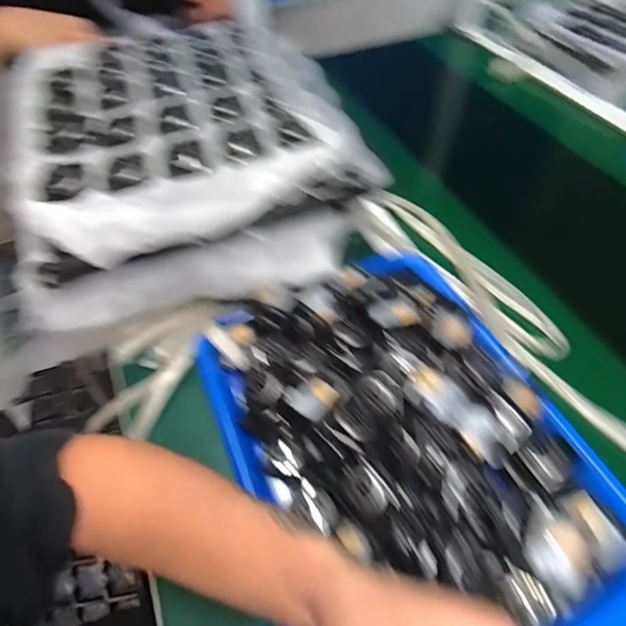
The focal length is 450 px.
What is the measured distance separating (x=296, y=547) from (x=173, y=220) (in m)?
0.25

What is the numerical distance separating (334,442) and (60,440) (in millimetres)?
195

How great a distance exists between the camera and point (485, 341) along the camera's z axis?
392 millimetres

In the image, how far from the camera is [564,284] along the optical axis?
931 mm

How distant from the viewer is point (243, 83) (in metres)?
0.43

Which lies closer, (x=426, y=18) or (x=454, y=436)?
(x=454, y=436)

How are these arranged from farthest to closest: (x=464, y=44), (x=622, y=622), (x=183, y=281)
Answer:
(x=464, y=44)
(x=183, y=281)
(x=622, y=622)

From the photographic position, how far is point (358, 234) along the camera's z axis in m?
0.42

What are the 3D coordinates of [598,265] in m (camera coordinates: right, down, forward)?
(0.572, -0.095, 0.890)

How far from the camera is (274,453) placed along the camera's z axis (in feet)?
1.22

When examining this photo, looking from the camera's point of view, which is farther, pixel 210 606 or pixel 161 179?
pixel 161 179

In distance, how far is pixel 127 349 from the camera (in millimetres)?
439

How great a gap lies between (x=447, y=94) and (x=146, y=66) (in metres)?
0.69

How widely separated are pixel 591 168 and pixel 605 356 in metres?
0.38

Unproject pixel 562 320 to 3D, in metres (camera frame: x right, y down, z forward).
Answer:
(0.526, 0.015, 0.942)

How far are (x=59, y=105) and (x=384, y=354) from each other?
38.2cm

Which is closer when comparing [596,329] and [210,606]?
[210,606]

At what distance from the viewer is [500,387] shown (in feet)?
1.20

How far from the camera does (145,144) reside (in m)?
0.38

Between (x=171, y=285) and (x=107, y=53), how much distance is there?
0.30 m

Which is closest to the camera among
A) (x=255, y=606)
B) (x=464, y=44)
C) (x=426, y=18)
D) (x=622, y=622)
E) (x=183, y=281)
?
(x=255, y=606)

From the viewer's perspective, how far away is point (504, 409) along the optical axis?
36.3cm

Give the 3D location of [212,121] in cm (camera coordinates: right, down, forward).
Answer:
(-9.1, -17.3, 39.3)
